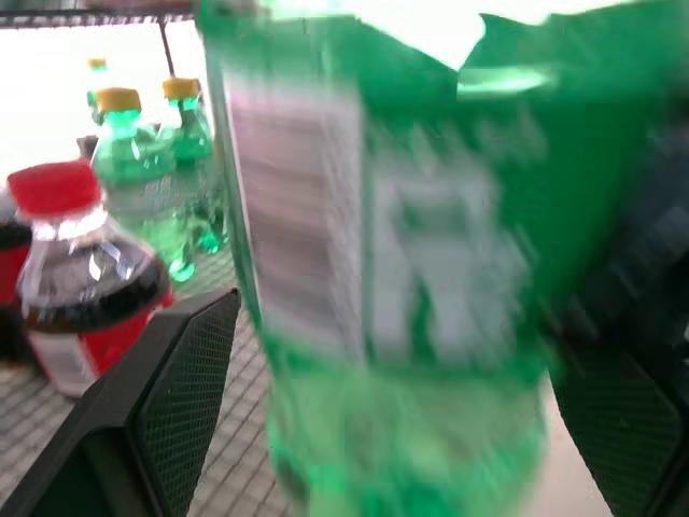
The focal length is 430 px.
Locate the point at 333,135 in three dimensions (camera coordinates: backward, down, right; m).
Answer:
(-0.064, -0.019, -0.002)

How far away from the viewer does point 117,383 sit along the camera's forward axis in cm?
6.1

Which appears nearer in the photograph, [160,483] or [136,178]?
[160,483]

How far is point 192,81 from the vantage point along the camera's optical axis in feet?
1.187

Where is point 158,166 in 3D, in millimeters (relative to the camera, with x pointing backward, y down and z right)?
(-322, -72, -141)

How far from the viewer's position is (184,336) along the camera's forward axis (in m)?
0.069

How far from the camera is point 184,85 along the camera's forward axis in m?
0.358

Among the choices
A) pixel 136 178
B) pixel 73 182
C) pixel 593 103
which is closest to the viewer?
pixel 593 103

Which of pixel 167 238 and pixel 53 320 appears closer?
pixel 53 320

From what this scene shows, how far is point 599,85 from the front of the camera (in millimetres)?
55

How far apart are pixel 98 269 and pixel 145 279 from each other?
20 mm

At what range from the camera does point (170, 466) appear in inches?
2.50

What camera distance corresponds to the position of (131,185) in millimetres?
317

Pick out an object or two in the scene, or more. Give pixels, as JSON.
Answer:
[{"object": "bottle", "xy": [409, 270]}]

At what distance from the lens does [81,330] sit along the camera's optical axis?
0.175 meters

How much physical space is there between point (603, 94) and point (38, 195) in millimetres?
188

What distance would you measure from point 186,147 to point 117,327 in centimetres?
23.0
